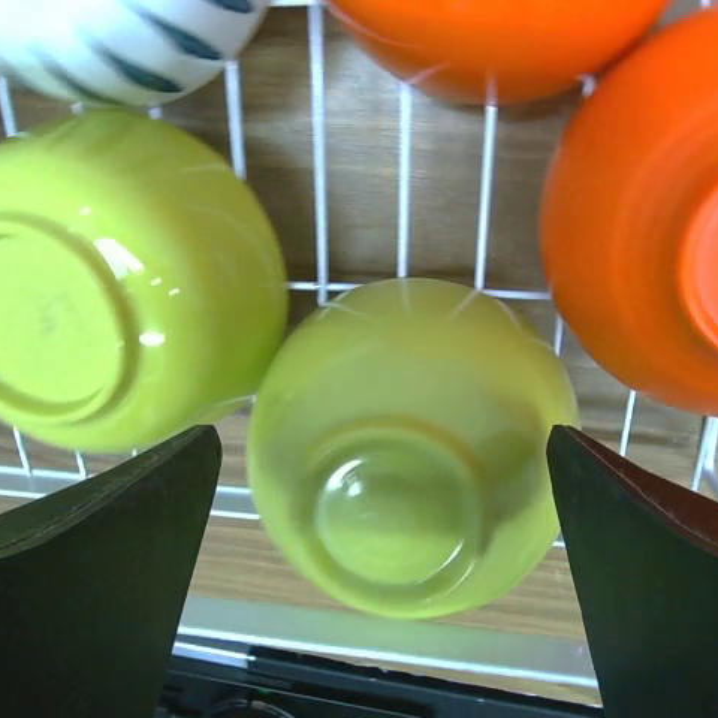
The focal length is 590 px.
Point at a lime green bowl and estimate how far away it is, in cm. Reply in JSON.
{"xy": [410, 403], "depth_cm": 14.5}
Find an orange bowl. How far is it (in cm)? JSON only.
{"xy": [712, 195], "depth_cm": 11.4}
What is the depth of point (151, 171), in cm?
16.6
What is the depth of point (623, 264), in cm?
13.6
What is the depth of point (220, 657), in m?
0.339
